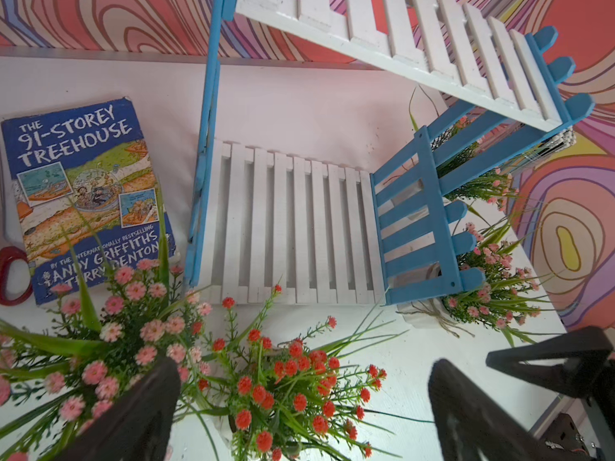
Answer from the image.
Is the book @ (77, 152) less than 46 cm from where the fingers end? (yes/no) yes
